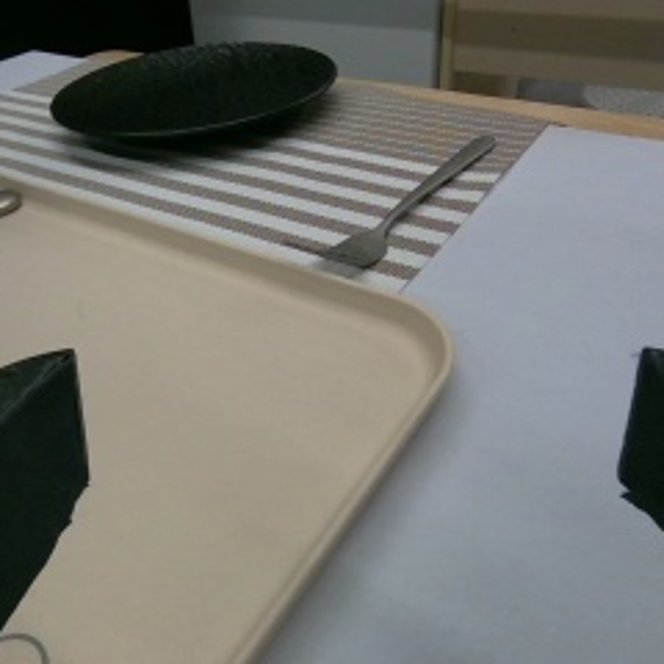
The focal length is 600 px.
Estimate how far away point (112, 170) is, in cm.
37.8
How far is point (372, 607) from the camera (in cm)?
15.2
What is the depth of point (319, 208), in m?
0.317
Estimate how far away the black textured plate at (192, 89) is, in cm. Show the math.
True span ≈ 20.2 cm
Edge pixels: (51, 111), (335, 70)
Span in pixels = √((335 − 51)² + (111 − 70)²) = 287 px
Depth = focal length × true span ÷ span in pixels = 600 × 20.2 ÷ 287 = 42.2 cm
